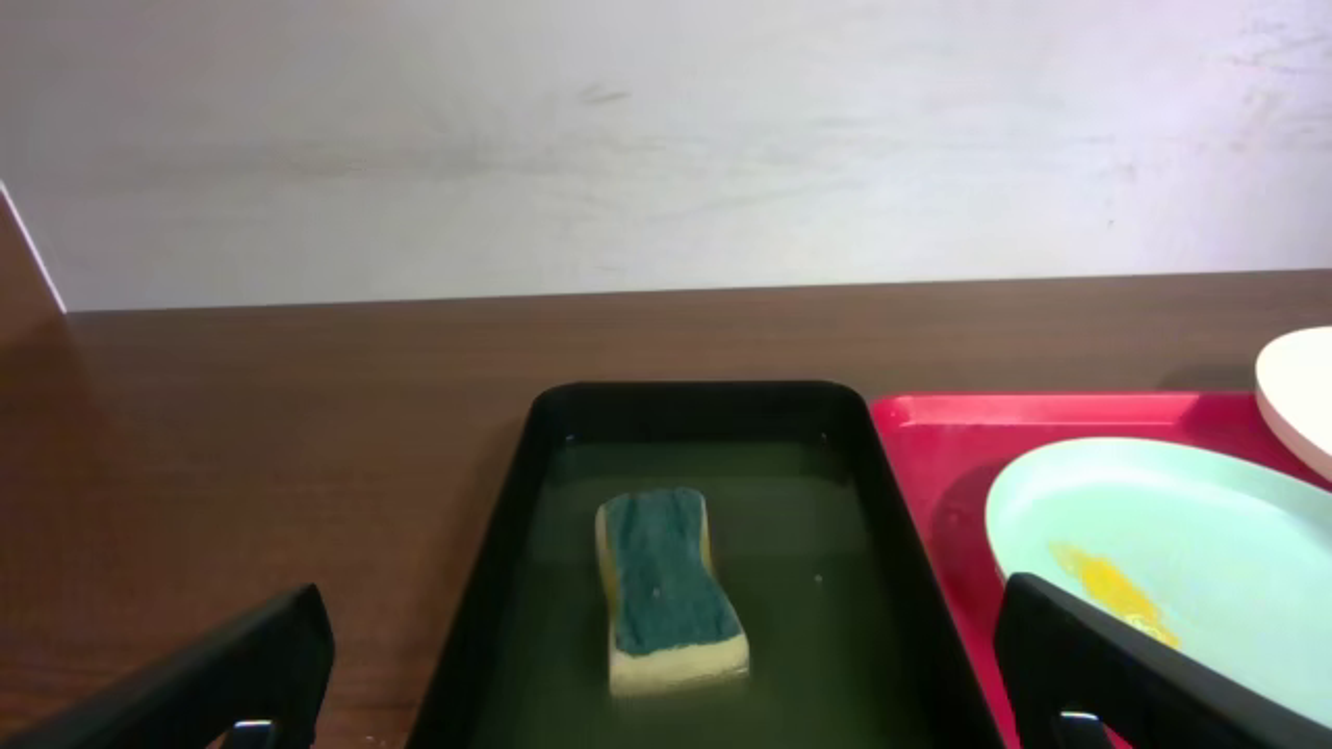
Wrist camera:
The real-world width of the sponge is close to 4.8 centimetres.
Comparing the sponge with the red tray, the nearer to the camera is the sponge.
The range from the camera to the plate at (1172, 531) is 33.2 centimetres.
